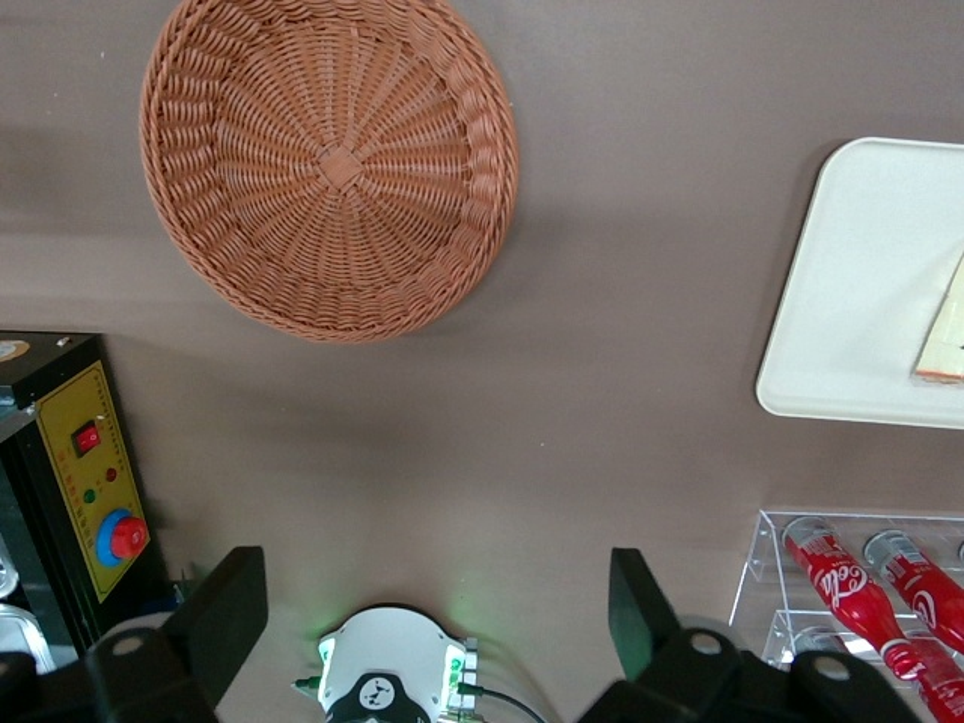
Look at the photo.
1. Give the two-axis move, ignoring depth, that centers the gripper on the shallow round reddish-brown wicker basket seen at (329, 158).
11.7 centimeters left and 17.2 centimeters up, roughly.
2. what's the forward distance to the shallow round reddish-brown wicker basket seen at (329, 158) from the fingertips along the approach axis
That'd be 35.9 centimeters.
